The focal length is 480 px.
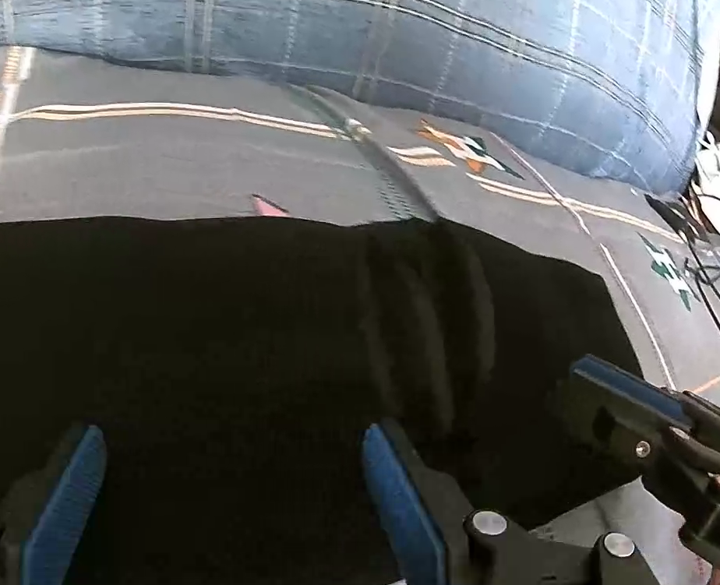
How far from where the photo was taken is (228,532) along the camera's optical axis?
12.3 cm

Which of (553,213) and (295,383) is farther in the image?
(553,213)

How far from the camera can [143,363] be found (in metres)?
0.14

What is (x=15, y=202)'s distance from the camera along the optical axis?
0.18 meters

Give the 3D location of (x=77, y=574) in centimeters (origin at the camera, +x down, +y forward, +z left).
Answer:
(8.0, 9.9, 7.3)

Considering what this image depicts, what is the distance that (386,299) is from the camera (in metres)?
0.18

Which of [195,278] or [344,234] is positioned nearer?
[195,278]

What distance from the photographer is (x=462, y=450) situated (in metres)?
0.16

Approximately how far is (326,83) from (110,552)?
0.40 meters

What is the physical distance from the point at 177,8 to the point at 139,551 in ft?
1.17

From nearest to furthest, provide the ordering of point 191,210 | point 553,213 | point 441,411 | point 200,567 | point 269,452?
point 200,567 < point 269,452 < point 441,411 < point 191,210 < point 553,213

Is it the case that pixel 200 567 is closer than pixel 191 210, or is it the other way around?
pixel 200 567

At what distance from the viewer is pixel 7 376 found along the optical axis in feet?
0.38

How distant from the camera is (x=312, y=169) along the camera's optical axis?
0.902ft

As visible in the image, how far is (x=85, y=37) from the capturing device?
28.2 centimetres

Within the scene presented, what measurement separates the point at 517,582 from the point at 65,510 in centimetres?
8.4

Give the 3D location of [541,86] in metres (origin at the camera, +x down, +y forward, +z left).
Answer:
(-0.219, 0.471, -0.211)

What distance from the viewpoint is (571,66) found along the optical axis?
466 mm

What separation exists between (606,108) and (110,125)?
0.56m

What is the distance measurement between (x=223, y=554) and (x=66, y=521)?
5.9cm

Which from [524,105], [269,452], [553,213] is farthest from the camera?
[524,105]

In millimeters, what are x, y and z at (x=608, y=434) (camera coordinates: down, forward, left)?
(42, 134, -81)

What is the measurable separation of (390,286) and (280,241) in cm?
4.4
